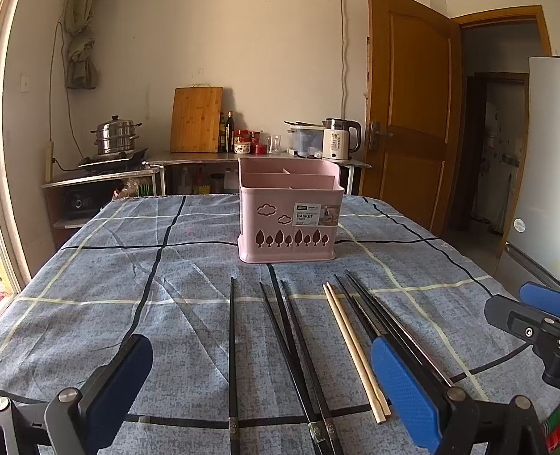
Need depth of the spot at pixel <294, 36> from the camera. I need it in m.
1.547 m, roughly.
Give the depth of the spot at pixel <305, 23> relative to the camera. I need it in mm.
Maybe 1517 mm.
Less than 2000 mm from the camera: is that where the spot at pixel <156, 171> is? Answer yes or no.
Yes.
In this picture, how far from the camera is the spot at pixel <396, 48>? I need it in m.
1.329 m.
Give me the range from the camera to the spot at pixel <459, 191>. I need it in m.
Somewhere near 2.739 m.
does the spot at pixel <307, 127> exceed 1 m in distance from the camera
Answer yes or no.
Yes.
